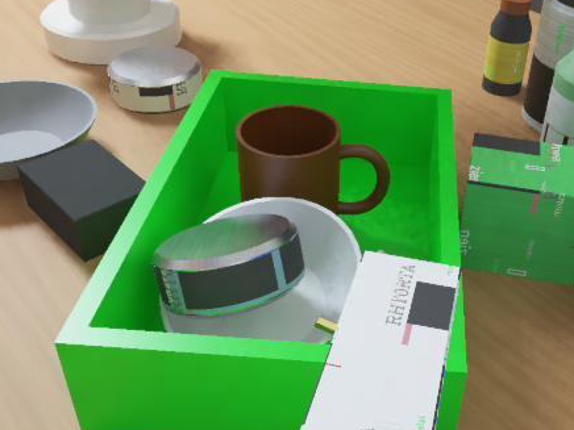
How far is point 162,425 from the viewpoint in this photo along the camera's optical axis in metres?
0.397

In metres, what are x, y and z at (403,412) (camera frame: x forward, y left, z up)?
(0.208, -0.034, -0.058)

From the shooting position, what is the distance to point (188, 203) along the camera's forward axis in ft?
1.739

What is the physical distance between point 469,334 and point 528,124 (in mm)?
287

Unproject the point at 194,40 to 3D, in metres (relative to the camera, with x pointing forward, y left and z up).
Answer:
(0.827, 0.104, 0.200)

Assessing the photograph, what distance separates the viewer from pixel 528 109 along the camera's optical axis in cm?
65.5

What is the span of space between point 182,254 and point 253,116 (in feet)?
0.462

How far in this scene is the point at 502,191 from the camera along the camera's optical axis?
459mm

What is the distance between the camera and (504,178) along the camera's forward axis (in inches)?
18.23

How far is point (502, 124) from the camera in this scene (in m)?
0.673

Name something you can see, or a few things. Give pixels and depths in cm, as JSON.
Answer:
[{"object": "mug", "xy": [306, 168], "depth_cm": 47.2}, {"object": "can", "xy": [229, 266], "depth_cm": 39.1}]

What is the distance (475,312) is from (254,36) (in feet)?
1.596

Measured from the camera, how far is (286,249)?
16.03 inches

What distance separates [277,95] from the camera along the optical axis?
0.592 metres
